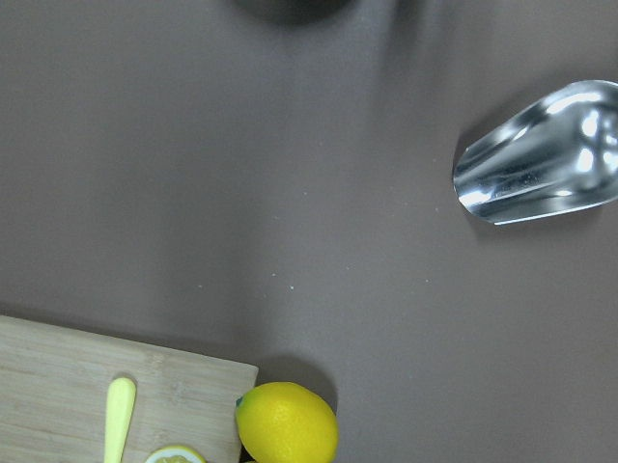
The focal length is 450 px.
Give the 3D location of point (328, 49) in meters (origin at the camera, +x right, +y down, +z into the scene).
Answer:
(0.016, -0.152, 0.377)

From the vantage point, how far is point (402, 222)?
384mm

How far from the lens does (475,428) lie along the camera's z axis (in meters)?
0.393

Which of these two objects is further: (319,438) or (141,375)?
(141,375)

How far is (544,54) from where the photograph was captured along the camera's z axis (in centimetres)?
37.1

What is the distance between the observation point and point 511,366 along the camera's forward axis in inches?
15.35

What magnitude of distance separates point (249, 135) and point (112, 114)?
11.8cm

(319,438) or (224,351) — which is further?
(224,351)

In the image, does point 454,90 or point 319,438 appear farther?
point 454,90

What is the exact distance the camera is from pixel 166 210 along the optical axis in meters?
0.384

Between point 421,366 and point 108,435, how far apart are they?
0.270 m

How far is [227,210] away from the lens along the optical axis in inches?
15.13

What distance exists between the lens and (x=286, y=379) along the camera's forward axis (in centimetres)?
39.1

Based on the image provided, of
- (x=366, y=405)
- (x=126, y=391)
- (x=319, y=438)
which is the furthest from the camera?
(x=366, y=405)

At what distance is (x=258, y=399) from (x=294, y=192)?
0.169 m

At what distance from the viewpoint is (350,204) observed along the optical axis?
38.3cm

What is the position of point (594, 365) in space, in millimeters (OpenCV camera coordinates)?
(249, 118, 389)

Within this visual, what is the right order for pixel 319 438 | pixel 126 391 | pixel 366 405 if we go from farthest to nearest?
1. pixel 366 405
2. pixel 126 391
3. pixel 319 438

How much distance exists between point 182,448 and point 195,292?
12.9cm

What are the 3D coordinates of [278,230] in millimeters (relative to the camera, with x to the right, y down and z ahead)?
(-27, 0, 385)

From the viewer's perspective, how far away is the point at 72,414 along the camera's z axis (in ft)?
1.230

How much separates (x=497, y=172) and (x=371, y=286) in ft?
0.455

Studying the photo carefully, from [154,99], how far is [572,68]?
0.352m
